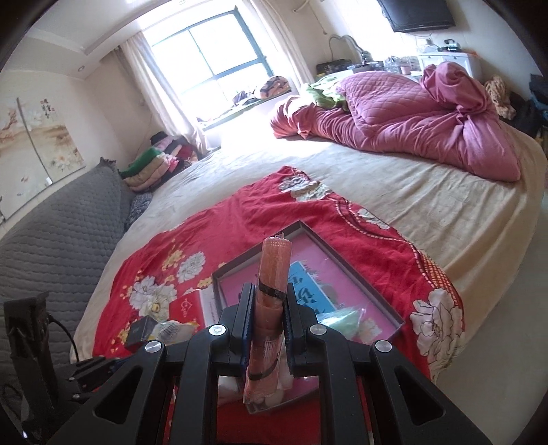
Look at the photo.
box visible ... Yes
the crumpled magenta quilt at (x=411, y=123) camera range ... 478 millimetres
